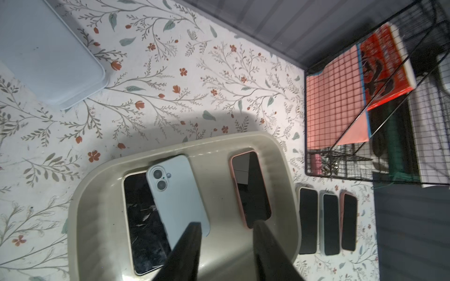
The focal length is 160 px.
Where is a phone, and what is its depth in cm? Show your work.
Pixel: (171, 179)
Edge pixels: (157, 208), (199, 193)
Size in pixels = sqrt((199 - 157)^2 + (208 - 193)^2) = 45 px
Actual size ≈ 7.4 cm
Depth = focal length * actual size / size in pixels = 160 * 7.4 / 45 = 26.3 cm
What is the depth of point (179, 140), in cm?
30.8
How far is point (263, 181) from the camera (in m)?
0.361
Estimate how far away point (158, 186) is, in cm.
25.5
